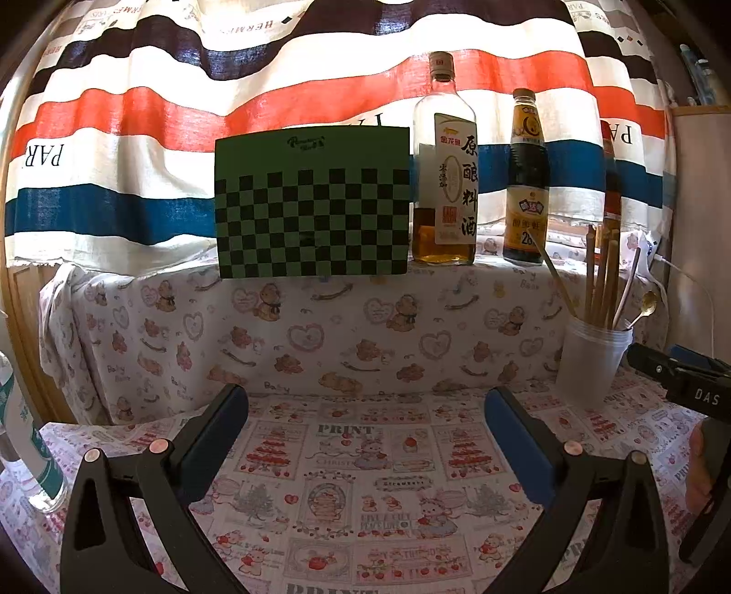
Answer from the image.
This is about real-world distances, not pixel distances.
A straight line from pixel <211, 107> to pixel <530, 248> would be 44.6 centimetres long.
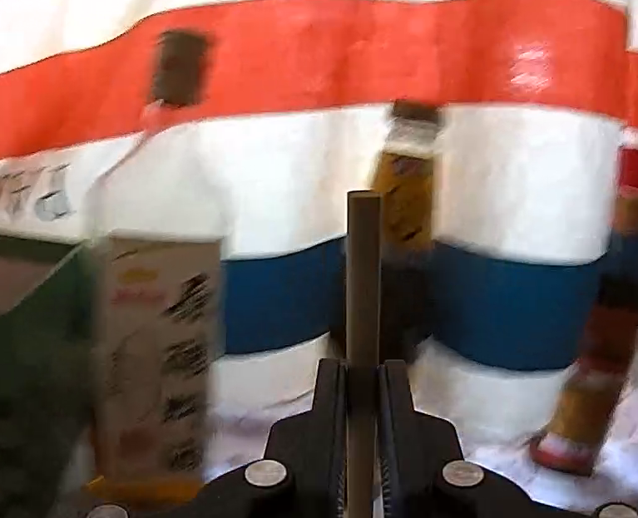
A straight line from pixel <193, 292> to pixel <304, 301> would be 8.4 centimetres long.
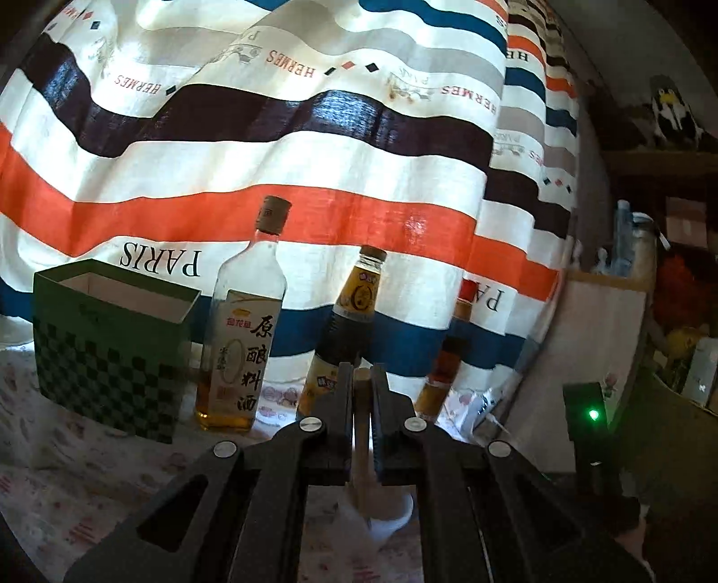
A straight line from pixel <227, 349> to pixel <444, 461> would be 23.0 centimetres long.
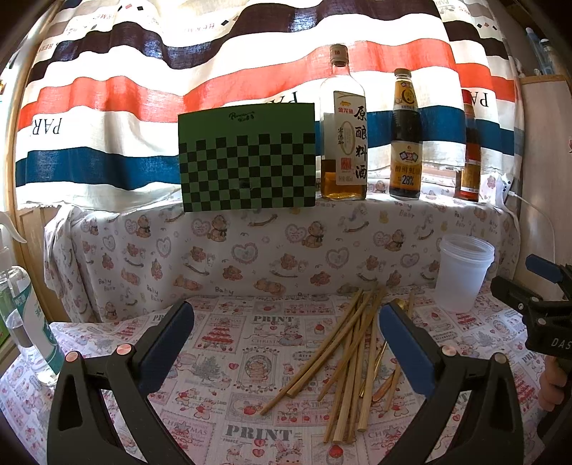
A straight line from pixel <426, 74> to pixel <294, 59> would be 24.2 centimetres long.
